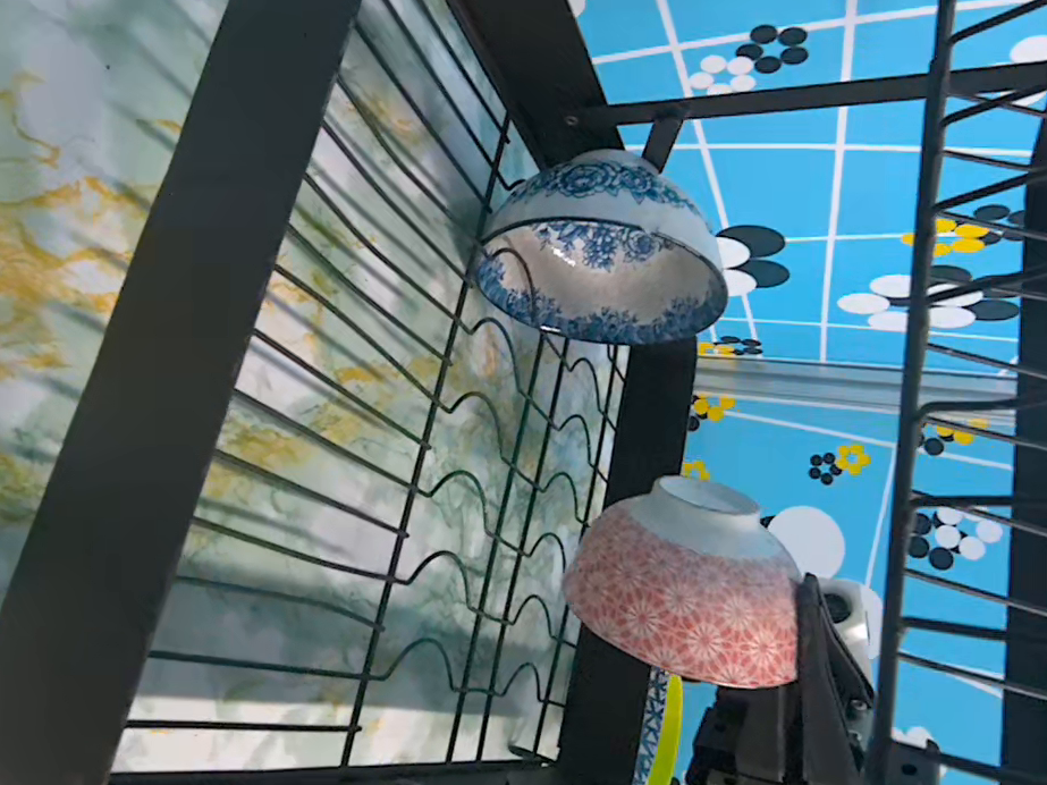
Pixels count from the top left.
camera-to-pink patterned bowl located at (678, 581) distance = 33.4 cm
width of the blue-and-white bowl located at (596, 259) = 10.5 cm
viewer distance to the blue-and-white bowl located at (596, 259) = 38.0 cm
